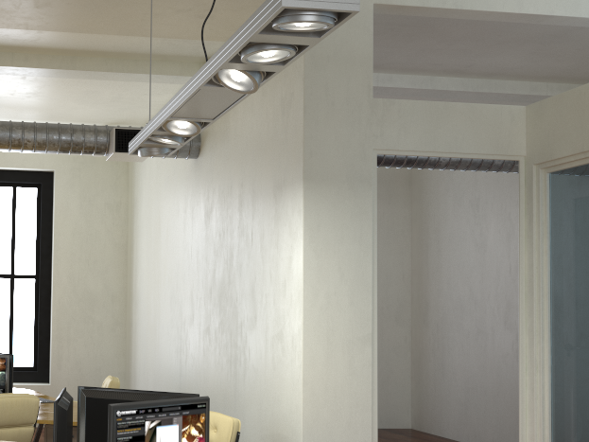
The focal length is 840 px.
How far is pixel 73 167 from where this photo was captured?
1268cm

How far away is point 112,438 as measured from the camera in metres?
4.12

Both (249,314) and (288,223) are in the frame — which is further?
(249,314)

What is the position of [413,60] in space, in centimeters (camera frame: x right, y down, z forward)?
(117, -165, 945)

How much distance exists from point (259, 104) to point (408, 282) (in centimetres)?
765

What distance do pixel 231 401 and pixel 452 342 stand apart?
20.5ft

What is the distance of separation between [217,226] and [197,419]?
3.91 metres

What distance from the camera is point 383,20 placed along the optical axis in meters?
8.15

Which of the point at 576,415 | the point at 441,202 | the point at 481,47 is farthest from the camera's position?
the point at 441,202

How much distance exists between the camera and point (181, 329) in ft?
31.4

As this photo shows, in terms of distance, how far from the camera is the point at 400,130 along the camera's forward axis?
682 centimetres

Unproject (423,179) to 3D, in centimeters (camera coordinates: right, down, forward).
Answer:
(195, -64, 1441)

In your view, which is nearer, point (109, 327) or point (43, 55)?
point (43, 55)

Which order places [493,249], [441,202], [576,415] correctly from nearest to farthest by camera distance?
[576,415] → [493,249] → [441,202]

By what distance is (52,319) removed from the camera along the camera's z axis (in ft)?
40.4

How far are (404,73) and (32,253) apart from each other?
12.8 m

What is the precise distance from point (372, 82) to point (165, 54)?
9.18 ft

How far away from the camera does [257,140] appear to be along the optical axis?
7.47 m

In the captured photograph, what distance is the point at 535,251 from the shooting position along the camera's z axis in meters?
7.03

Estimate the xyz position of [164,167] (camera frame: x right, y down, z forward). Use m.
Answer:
(-1.63, -0.70, 10.75)

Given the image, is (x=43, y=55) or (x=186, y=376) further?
(x=186, y=376)

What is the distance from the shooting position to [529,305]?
23.1 feet

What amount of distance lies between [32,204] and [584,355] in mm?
15957
